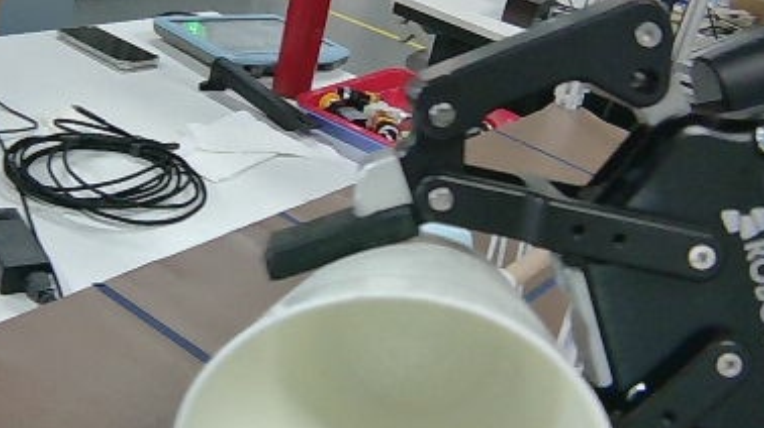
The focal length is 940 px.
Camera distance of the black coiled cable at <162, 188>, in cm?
108.8 centimetres

